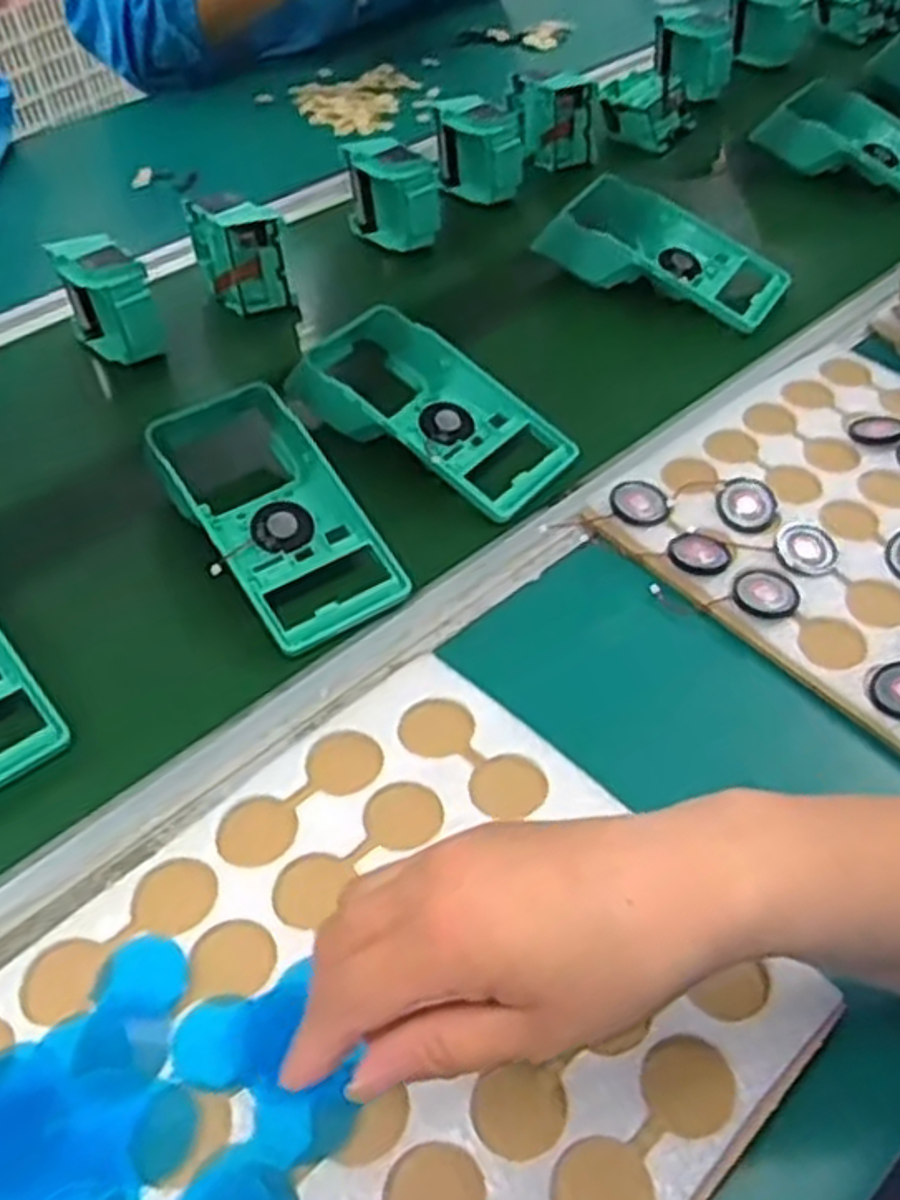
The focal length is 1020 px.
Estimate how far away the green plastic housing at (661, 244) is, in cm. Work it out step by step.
Edges: (566, 205), (762, 324)
Real size ~ 17.4 cm
Size in pixels = sqrt((762 - 566)**2 + (324 - 205)**2) = 229 px
Depth = focal length * real size / size in pixels = 1020 * 17.4 / 229 = 77.5 cm
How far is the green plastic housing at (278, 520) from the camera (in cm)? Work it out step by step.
Edges: (196, 404), (353, 628)
Real size ~ 15.9 cm
Size in pixels = sqrt((353 - 196)**2 + (628 - 404)**2) = 274 px
Depth = focal length * real size / size in pixels = 1020 * 15.9 / 274 = 59.2 cm
